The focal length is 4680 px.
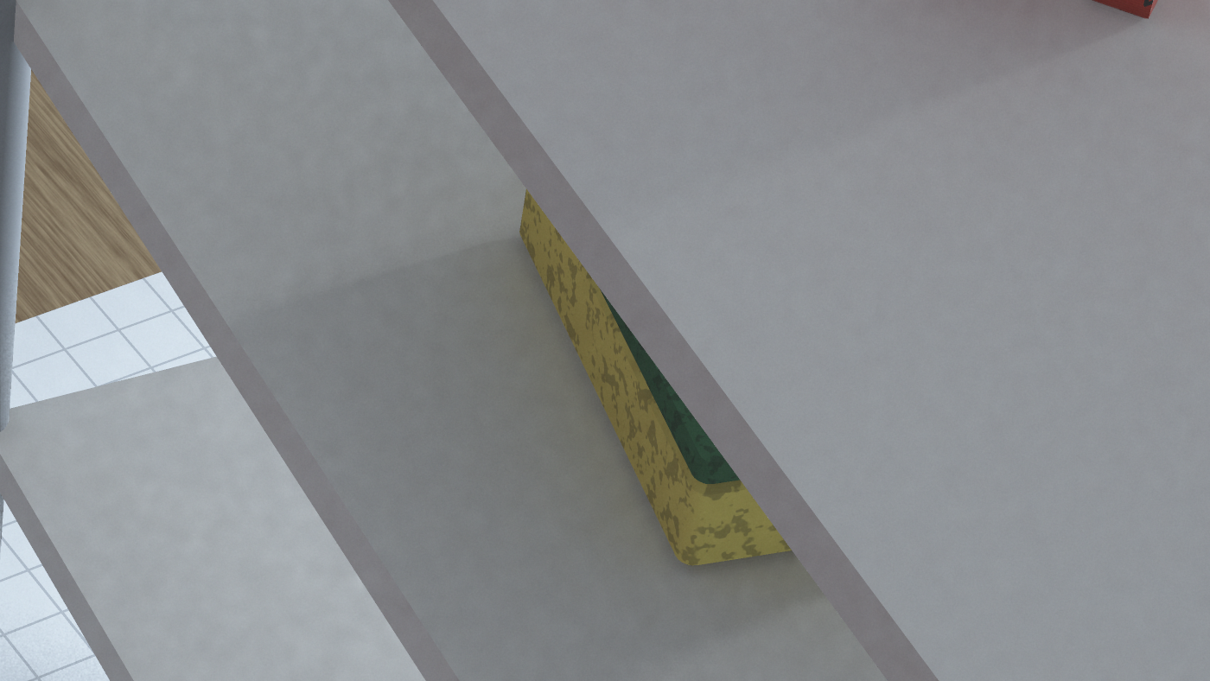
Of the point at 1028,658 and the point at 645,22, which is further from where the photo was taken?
the point at 645,22

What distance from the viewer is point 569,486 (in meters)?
0.95

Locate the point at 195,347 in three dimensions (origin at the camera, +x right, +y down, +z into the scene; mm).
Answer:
(-139, 2, 1586)

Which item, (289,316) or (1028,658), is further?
(289,316)

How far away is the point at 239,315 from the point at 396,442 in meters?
0.05

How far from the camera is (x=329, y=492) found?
3.105 ft

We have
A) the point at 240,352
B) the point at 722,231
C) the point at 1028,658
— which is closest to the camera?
the point at 1028,658

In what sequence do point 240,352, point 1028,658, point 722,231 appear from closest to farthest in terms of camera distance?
point 1028,658
point 722,231
point 240,352

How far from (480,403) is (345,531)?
0.145ft

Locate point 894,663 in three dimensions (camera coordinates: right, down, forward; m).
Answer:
(0.046, 0.052, 0.747)

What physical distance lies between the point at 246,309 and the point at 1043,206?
0.714 ft

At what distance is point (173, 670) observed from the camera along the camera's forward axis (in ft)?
3.56

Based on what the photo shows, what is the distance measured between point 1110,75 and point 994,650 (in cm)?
15.3

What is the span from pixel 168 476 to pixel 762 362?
14.72 inches

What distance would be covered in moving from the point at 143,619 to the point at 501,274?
15.3 centimetres

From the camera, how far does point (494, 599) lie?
0.93m

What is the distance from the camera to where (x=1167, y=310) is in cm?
80.9

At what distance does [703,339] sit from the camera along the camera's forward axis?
788 millimetres

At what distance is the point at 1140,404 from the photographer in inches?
31.10

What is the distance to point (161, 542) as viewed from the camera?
1117 millimetres

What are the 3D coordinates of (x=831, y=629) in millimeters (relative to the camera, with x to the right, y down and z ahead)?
(45, 58, 933)

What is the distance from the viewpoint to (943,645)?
29.18 inches
